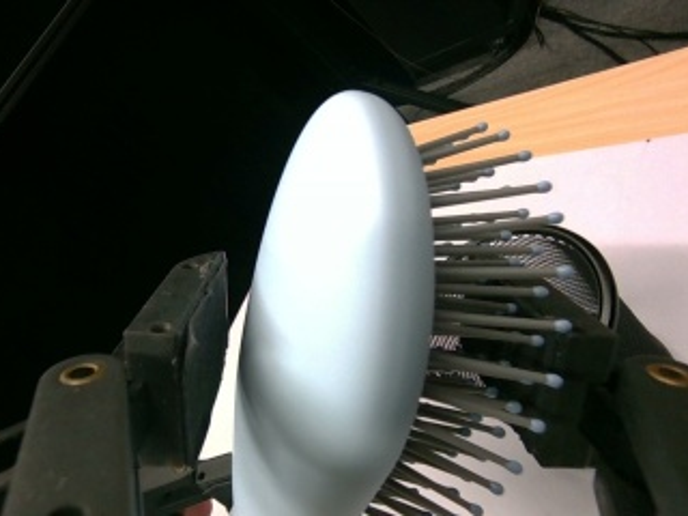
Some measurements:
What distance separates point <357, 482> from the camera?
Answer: 9.0 cm
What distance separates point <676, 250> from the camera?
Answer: 27.1 cm
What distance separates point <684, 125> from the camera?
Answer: 32.8 cm
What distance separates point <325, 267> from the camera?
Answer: 9.0 cm
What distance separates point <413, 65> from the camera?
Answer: 161.6 cm
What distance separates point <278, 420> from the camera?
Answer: 9.5 cm
